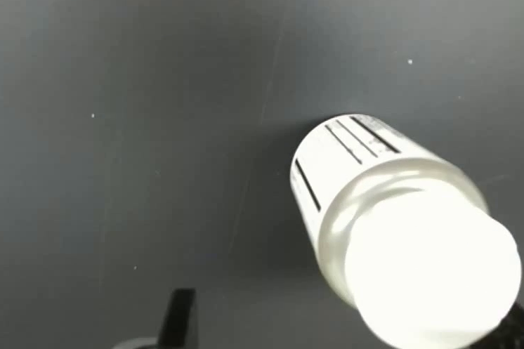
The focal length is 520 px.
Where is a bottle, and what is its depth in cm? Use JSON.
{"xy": [416, 252], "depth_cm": 12.4}
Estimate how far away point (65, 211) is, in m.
0.23
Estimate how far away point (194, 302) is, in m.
0.15
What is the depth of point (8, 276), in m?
0.24
